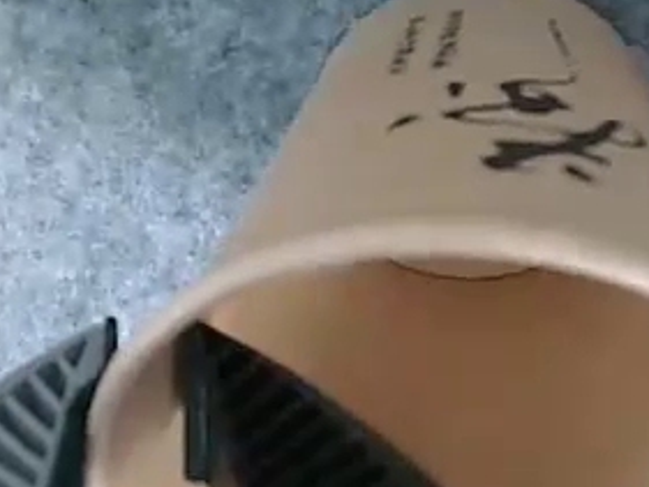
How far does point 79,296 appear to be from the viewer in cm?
19.1

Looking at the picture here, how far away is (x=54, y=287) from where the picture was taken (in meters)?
0.191

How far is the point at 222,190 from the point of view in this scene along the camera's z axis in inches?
6.99

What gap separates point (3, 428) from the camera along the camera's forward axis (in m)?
0.105

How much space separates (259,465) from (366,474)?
1.1 centimetres

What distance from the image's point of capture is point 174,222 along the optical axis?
0.182m

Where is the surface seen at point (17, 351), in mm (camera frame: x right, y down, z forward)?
(-59, 21, 199)

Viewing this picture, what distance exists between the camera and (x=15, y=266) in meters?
0.189

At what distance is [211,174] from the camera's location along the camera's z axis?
17.6cm

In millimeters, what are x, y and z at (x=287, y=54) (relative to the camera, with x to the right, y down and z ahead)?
(-6, -30, 164)

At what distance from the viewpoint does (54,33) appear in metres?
0.166

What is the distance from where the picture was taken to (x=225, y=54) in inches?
6.50

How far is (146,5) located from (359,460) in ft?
0.291

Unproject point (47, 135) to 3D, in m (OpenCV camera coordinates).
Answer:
(-0.047, -0.019, 0.175)

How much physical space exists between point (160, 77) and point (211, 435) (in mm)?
74

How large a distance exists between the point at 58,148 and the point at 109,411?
0.077 metres
